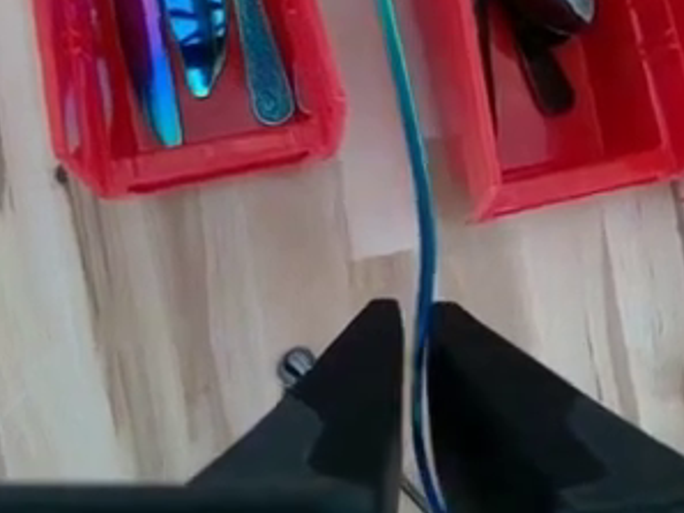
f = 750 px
Give me the range from the camera to the spot at pixel (302, 263). No need to be exact. 366 millimetres
Check whether the spot at pixel (236, 431) lies at a greater depth than the spot at pixel (521, 417). Reply YES or NO. YES
Checking: how far is the spot at pixel (143, 408) from my camera right now? No need to be exact. 362 millimetres
Please estimate how far the spot at pixel (521, 417) lies from the spot at pixel (12, 196). No need to be exact. 333 millimetres
